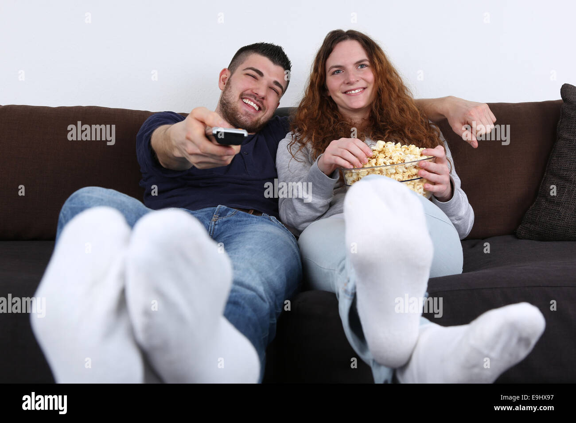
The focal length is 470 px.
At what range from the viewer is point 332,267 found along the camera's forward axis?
94 cm

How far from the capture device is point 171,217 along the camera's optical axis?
1.67ft

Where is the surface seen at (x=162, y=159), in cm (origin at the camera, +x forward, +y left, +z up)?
(121, 32, 14)

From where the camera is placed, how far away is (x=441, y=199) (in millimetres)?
1228

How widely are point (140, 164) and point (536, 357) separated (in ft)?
3.43

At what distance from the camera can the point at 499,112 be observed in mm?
1605

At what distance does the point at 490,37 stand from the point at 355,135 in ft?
3.03

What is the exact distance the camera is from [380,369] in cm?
72

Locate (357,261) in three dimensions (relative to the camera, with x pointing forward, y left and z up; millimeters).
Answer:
(629, -94, -67)

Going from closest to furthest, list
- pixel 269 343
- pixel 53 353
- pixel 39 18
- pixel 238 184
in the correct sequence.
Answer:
pixel 53 353, pixel 269 343, pixel 238 184, pixel 39 18

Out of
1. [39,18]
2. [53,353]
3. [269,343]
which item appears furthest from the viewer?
[39,18]

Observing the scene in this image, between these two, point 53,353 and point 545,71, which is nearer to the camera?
point 53,353

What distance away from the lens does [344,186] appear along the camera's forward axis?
140 cm

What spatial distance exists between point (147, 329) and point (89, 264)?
103 millimetres

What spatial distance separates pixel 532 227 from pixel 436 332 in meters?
1.01

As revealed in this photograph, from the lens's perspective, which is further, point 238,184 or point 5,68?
point 5,68

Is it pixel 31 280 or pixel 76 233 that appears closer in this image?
pixel 76 233

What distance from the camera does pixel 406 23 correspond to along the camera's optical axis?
1931 mm

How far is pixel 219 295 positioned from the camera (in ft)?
1.85

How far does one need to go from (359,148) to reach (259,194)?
0.37 meters

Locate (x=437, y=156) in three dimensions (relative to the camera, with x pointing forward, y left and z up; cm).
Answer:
(113, -36, 13)

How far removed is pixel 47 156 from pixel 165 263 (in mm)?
1189

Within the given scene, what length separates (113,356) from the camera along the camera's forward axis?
524mm
